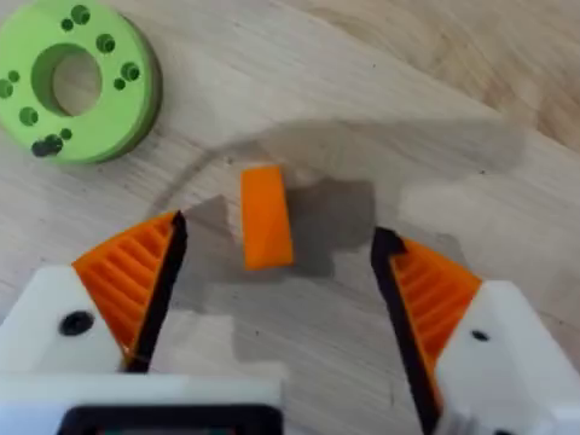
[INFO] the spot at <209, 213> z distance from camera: 0.26 meters
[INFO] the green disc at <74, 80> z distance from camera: 0.25 meters
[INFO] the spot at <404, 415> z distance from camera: 0.28 meters
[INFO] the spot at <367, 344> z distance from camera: 0.27 meters
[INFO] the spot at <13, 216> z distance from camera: 0.26 meters
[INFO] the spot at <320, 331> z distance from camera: 0.27 meters
